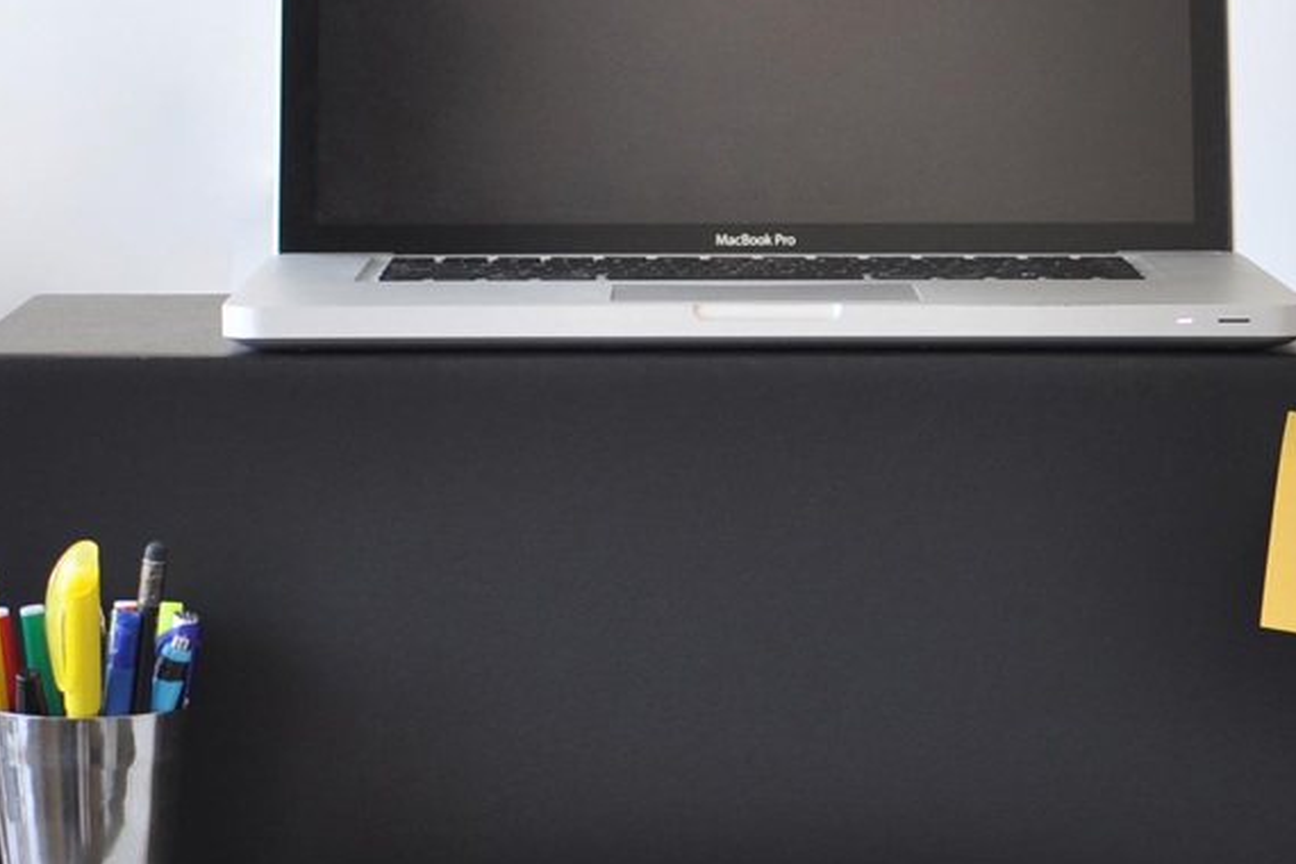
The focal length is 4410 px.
depth from camera for the laptop keyboard @ (760,267)
In m, please.

1.54 m

What depth does the camera see the point at (758,478) at? In m, please.

1.48 m

From the laptop keyboard @ (760,267), how far is the metal pencil cup @ (87,860)? In m, please.

0.33 m

